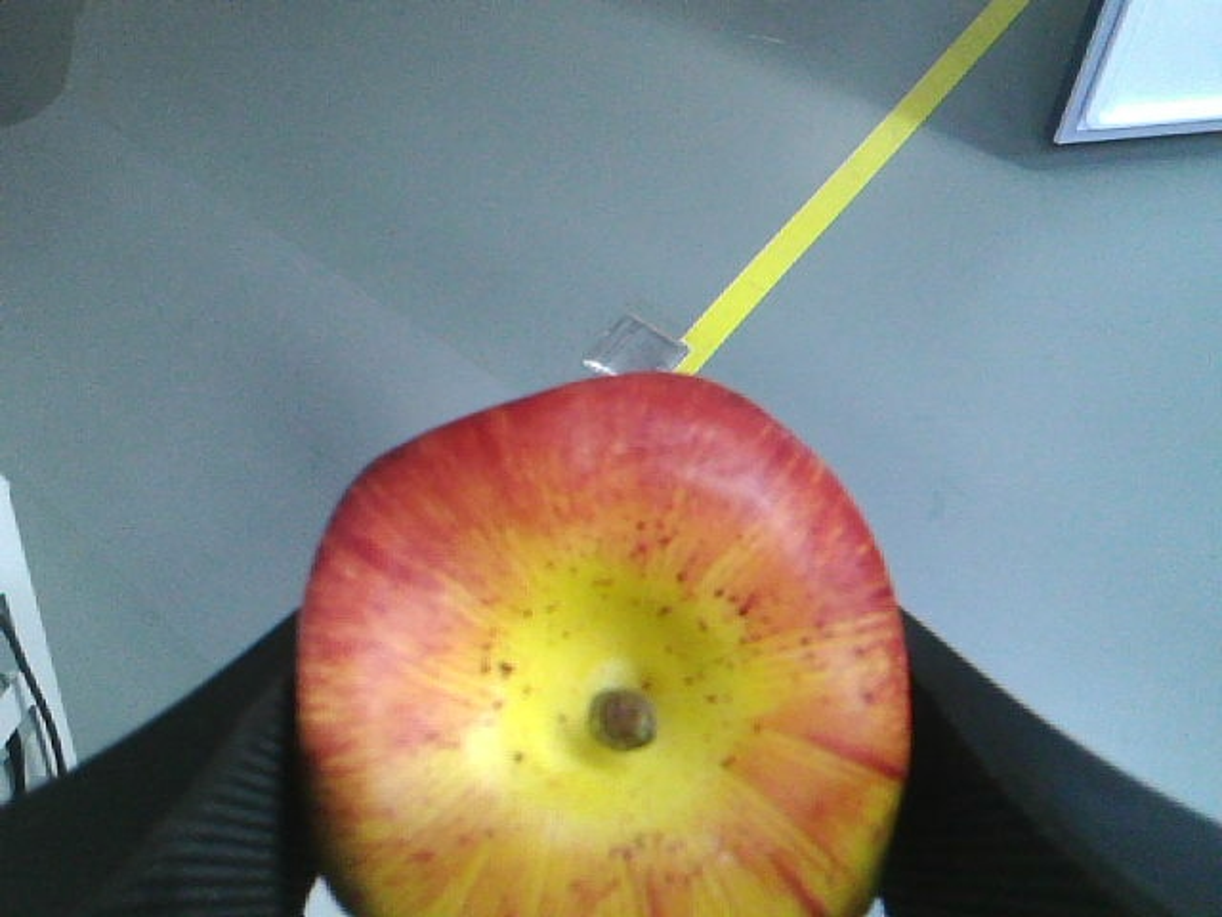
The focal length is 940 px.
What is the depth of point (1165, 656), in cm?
106.1
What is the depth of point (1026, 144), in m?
1.480
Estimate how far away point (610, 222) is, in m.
1.511
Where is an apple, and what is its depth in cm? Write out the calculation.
Pixel: (604, 663)
Edges: (300, 644), (902, 644)
Apparent span = 902 − 300 = 602 px
Physical span ≈ 6.2 cm
Depth = focal length × physical span / apparent span = 940 × 6.2 / 602 = 9.7 cm
